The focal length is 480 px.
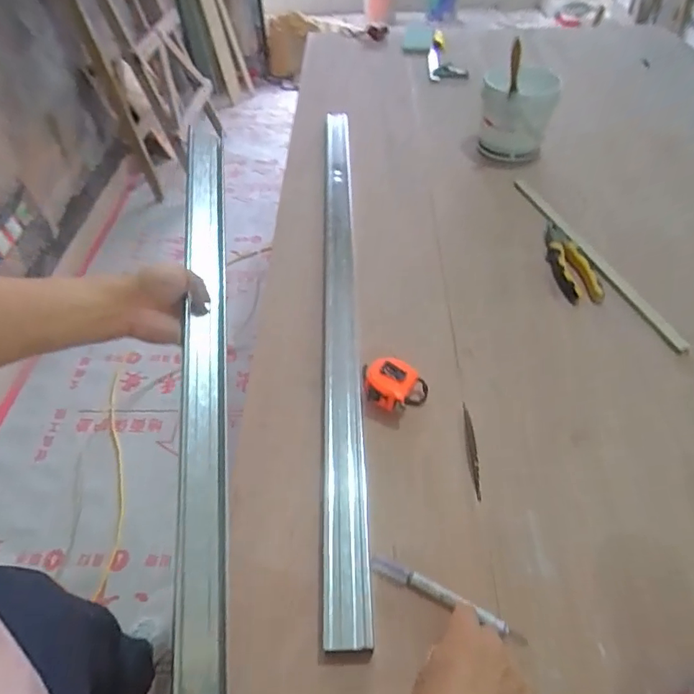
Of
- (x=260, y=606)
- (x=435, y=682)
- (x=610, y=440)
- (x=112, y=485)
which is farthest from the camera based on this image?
(x=112, y=485)

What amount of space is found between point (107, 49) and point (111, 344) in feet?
3.639

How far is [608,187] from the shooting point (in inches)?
39.78

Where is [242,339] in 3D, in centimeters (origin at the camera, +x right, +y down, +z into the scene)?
(-38.9, -2.9, 179.1)

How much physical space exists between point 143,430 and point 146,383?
7.25 inches

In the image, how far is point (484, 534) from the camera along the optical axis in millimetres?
536

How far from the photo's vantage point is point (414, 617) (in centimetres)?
47.1

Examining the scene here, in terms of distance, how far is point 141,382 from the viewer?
160.9cm

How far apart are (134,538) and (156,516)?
0.073m

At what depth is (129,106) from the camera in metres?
1.988

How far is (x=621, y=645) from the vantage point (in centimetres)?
46.4

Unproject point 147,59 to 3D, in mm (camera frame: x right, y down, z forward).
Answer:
(-761, -1098, 1841)

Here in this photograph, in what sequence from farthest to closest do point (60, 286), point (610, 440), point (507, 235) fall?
1. point (507, 235)
2. point (610, 440)
3. point (60, 286)

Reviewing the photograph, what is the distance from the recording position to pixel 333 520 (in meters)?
0.536

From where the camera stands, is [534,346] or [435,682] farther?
[534,346]

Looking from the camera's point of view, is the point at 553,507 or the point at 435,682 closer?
the point at 435,682

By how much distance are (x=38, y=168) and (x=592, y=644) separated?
6.638 feet

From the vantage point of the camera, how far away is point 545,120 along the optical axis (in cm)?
102.1

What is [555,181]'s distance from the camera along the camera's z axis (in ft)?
3.409

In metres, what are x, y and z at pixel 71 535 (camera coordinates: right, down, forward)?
(-0.739, 0.506, 1.291)

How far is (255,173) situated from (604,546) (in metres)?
2.256

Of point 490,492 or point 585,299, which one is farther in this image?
point 585,299

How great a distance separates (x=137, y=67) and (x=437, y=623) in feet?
6.938
